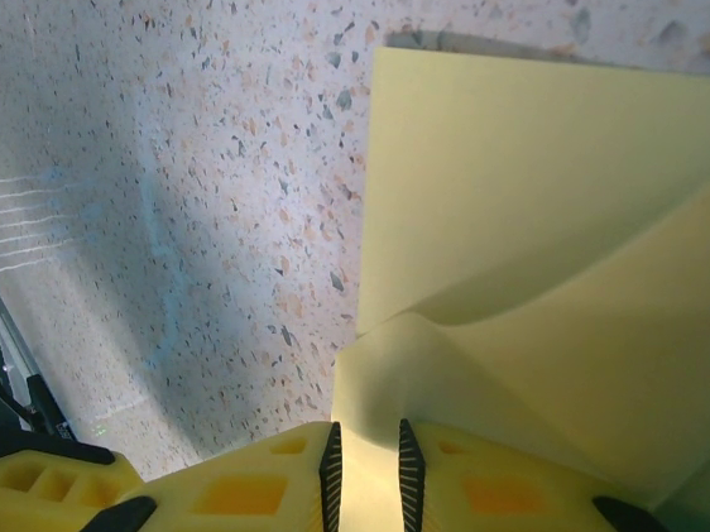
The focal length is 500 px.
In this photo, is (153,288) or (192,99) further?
(153,288)

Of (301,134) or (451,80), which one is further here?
(301,134)

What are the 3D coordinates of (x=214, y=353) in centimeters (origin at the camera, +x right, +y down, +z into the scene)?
(-4.3, 2.7, 15.4)

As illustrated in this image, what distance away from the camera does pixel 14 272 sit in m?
0.413

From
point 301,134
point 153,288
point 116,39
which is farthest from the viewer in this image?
point 153,288

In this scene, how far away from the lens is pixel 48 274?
313 mm

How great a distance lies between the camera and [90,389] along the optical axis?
306 mm

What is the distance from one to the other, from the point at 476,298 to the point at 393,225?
19 mm

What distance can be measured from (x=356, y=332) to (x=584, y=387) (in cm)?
4.5

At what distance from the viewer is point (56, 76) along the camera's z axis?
20.1 cm

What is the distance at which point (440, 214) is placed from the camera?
76mm

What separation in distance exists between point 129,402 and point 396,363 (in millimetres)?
200

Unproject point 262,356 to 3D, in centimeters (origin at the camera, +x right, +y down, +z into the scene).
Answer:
(-2.5, 2.4, 13.1)

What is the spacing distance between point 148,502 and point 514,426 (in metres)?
0.052

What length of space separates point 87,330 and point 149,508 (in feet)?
0.802

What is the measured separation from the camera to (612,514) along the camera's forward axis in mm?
57

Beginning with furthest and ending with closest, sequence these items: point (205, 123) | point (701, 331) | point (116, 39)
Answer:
point (116, 39) > point (205, 123) > point (701, 331)

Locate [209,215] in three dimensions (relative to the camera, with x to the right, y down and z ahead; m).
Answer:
(-0.039, -0.014, 0.134)

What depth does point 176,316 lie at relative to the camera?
169 mm

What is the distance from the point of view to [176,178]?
14.3cm

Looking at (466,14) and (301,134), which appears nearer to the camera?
(466,14)

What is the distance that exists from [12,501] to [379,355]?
0.116 meters

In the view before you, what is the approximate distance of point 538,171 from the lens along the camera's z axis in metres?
0.063
